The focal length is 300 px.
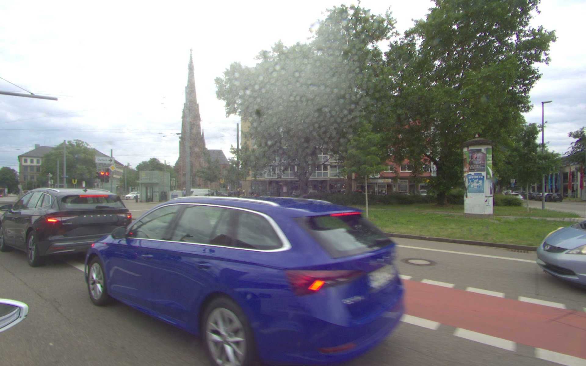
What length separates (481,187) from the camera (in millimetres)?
16047

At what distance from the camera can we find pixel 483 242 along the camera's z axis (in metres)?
9.11

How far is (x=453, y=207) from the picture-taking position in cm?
2479

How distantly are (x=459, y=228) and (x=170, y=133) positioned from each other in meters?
22.8

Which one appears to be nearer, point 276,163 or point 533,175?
point 533,175

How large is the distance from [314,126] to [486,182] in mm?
15911

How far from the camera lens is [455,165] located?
85.9 feet

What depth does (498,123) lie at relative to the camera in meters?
23.4

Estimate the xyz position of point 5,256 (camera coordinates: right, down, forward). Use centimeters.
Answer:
(-676, 154, 702)

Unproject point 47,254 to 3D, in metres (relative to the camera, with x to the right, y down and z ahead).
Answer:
(-4.92, 1.27, 6.00)

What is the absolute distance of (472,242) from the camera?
9.15 meters

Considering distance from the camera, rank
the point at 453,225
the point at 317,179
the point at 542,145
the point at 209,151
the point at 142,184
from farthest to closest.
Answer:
the point at 317,179
the point at 142,184
the point at 209,151
the point at 542,145
the point at 453,225

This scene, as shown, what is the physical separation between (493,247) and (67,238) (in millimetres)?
10755

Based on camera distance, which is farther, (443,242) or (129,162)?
(129,162)

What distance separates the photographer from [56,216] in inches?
236

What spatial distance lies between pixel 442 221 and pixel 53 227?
1608cm

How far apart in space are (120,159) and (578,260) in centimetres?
2636

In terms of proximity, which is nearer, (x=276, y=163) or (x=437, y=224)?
(x=437, y=224)

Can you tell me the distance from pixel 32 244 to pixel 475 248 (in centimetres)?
1102

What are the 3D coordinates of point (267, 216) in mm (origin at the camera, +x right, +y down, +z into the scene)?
(-222, 226, 2524)

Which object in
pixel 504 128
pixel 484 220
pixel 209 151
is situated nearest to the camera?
pixel 484 220

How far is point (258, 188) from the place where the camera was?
54113 mm

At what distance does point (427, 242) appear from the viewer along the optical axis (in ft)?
31.7
